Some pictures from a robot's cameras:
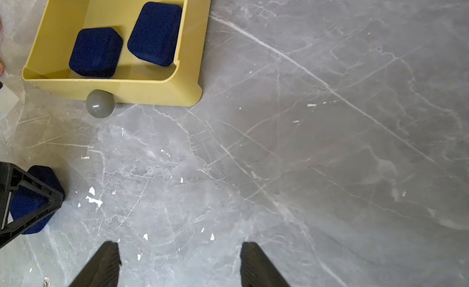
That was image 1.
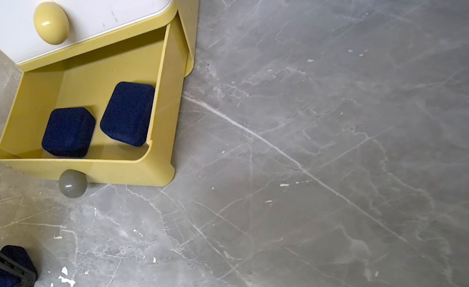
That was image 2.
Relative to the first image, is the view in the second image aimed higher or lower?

higher

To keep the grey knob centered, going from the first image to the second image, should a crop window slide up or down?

down

